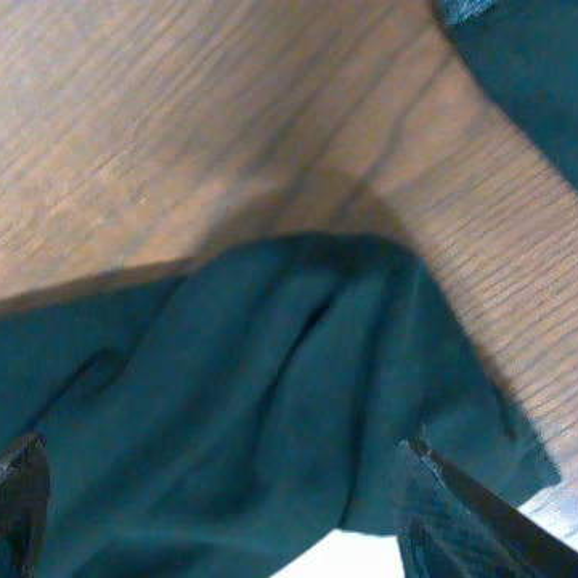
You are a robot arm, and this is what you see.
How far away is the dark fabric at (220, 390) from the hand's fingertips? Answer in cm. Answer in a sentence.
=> It measures 13.7 cm.
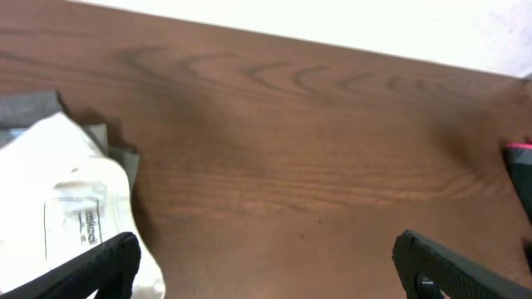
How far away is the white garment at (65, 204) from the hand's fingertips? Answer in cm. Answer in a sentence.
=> It measures 22.2 cm.
